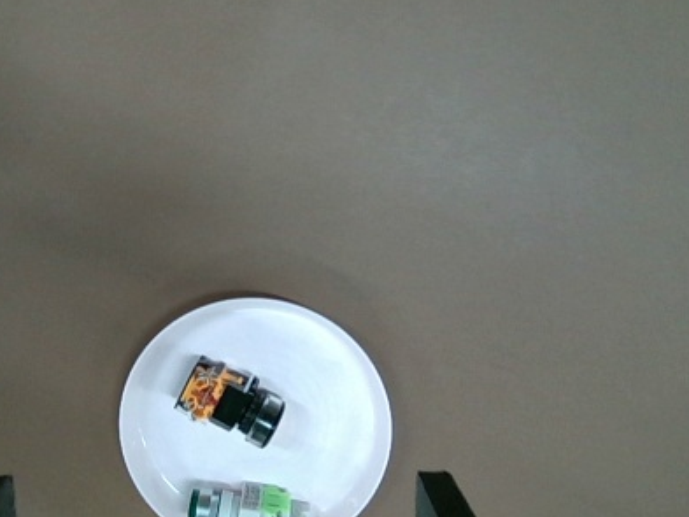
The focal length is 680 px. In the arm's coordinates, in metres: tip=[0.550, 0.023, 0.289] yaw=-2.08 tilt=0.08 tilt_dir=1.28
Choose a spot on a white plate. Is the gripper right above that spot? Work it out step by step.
White plate: at (328, 447)
Going straight down, the gripper lands at: (274, 269)
Gap right in the image ≈ 0.037 m
Gap up in the image ≈ -0.124 m
Image right, in the arm's axes = (cos(yaw), sin(yaw)) = (cos(-2.08), sin(-2.08)) = (-0.487, -0.873)
Image up, in the arm's axes = (-sin(yaw), cos(yaw)) = (0.873, -0.487)
Move = gap right * image right + gap up * image up = 0.037 * (-0.487, -0.873) + (-0.124) * (0.873, -0.487) = (-0.126, 0.028) m
New position = tip + move = (0.550, 0.023) + (-0.126, 0.028) = (0.424, 0.051) m
Distance to move = sqrt((-0.126)^2 + 0.028^2) = 0.129 m
Lined up (within 0.02 m)? 0.129 >= 0.02, so no
